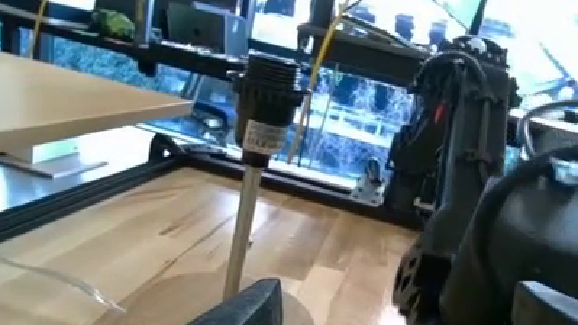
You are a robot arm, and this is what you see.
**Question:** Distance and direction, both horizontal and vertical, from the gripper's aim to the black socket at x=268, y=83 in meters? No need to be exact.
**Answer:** 0.06 to the left, then 0.04 up

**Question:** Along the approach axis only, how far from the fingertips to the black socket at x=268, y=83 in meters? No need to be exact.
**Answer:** 0.21

